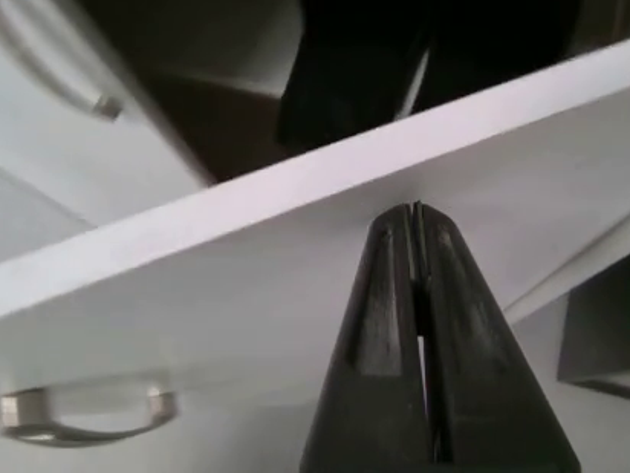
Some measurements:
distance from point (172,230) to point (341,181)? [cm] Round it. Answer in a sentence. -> The Euclidean distance from point (172,230) to point (341,181) measures 6 cm.
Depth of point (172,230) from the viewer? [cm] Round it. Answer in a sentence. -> The distance between the lens and point (172,230) is 16 cm.
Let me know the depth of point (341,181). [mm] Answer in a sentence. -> Seen from the camera, point (341,181) lies at a depth of 151 mm.
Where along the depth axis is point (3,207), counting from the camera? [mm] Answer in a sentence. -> The camera sees point (3,207) at a depth of 993 mm.
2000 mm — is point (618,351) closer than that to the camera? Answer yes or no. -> Yes.
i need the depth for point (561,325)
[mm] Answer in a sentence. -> The z-distance from the camera to point (561,325) is 931 mm.
